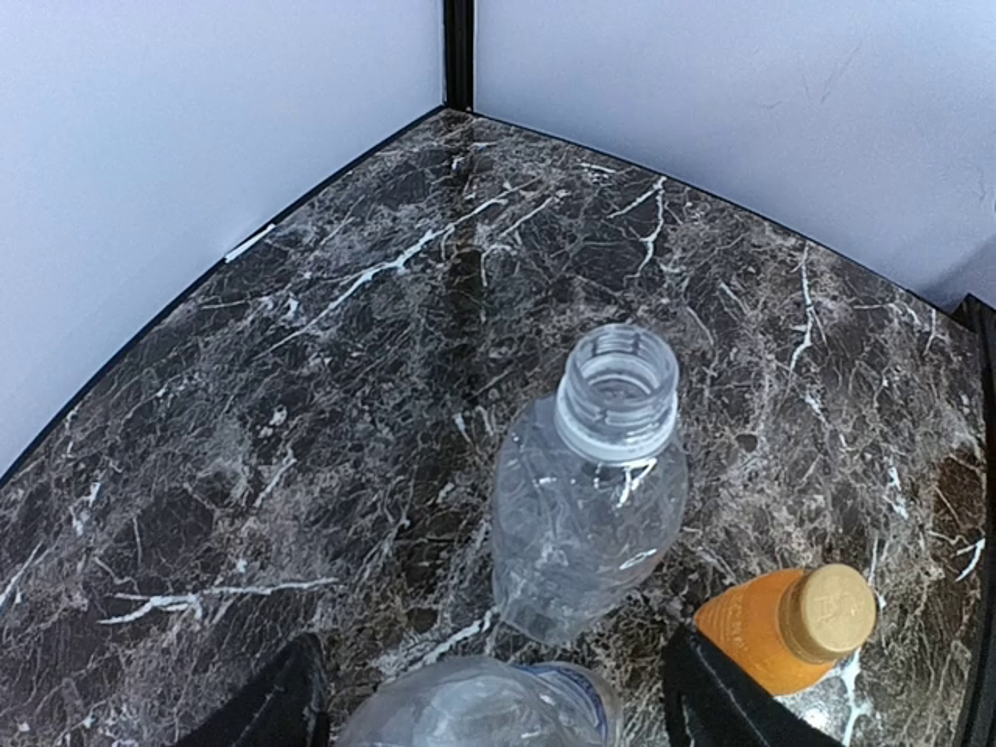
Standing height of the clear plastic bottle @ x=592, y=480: 0.21m
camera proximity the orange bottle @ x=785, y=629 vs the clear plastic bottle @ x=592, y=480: the clear plastic bottle
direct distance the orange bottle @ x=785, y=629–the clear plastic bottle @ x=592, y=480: 0.13m
